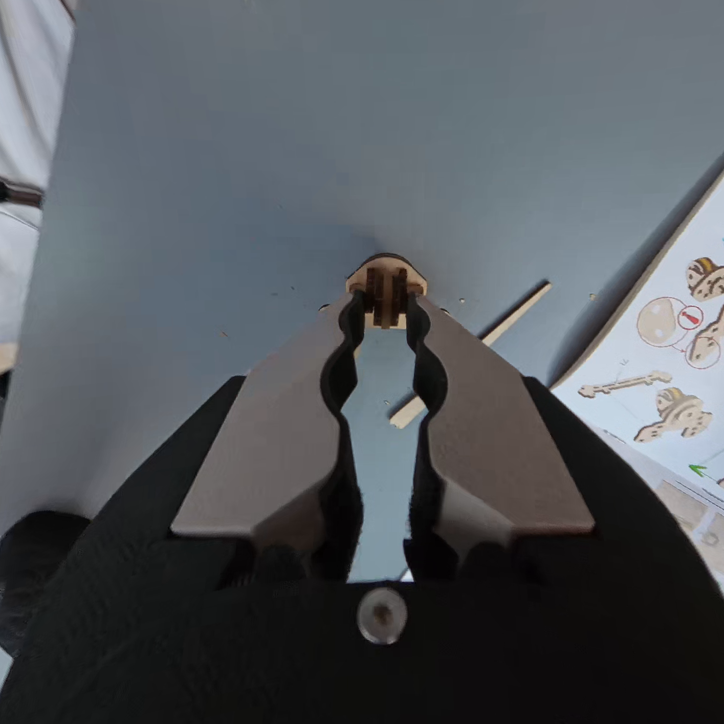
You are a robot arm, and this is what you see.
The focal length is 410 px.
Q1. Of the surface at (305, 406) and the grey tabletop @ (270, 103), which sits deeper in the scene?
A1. The grey tabletop @ (270, 103).

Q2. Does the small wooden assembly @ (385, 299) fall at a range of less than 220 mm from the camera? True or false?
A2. True.

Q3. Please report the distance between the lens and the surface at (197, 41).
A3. Approx. 171 mm.

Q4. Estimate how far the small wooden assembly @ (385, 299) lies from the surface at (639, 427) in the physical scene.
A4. Approx. 143 mm.

